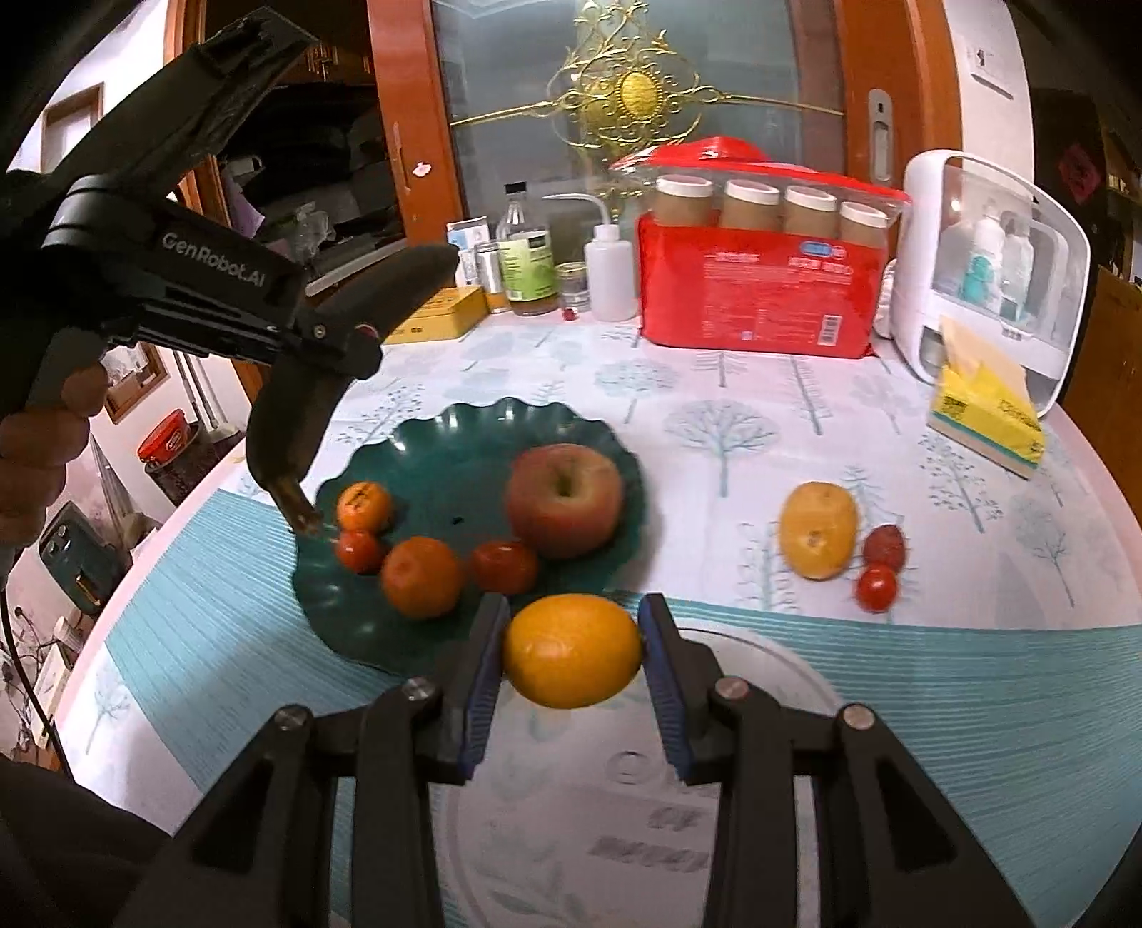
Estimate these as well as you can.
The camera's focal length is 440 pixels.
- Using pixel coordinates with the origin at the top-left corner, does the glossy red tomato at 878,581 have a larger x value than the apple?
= yes
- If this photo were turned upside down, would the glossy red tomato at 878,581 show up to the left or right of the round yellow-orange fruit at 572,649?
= left
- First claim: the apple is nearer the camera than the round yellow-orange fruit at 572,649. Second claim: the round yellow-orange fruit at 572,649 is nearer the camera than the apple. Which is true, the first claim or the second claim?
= the second claim
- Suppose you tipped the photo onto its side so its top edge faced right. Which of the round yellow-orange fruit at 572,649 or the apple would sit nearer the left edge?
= the round yellow-orange fruit
